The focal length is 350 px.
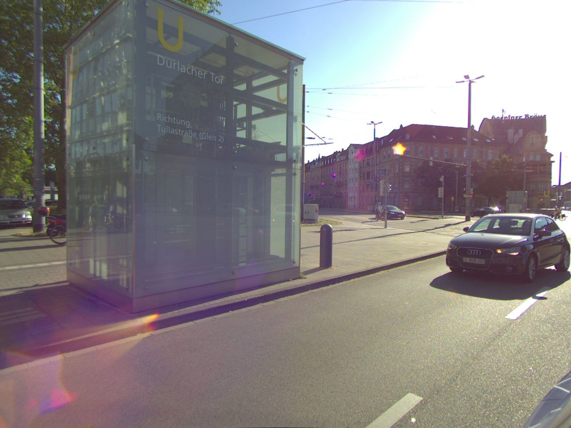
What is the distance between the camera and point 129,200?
184 inches

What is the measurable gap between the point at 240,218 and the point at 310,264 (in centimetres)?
318

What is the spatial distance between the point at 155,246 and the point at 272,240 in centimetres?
223

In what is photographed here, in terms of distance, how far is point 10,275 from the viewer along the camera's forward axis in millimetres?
7265

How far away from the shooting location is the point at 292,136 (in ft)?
22.3

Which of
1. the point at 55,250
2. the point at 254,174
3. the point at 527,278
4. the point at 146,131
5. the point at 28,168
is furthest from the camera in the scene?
the point at 28,168

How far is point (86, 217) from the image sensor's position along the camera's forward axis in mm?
5793

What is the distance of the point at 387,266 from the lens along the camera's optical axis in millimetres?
8828

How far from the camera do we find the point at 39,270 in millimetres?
7733

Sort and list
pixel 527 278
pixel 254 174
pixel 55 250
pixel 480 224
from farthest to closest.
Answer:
pixel 55 250 > pixel 480 224 > pixel 527 278 > pixel 254 174

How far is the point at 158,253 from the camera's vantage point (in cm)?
483

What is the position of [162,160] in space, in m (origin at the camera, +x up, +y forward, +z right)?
(0.72, 4.88, -1.70)

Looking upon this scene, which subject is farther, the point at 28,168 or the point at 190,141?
the point at 28,168

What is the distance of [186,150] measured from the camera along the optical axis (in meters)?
5.10

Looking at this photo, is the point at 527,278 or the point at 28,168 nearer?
the point at 527,278

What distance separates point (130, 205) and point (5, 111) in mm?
15523

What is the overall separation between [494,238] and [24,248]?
12414 millimetres

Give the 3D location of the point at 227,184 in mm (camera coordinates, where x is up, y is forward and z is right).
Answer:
(450, 5706, -937)

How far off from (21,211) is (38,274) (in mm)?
17069

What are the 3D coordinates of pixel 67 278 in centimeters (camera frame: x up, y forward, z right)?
(-121, 688, -426)

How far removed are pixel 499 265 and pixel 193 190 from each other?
631 cm

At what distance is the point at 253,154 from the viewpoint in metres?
6.05

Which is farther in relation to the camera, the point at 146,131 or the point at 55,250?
the point at 55,250
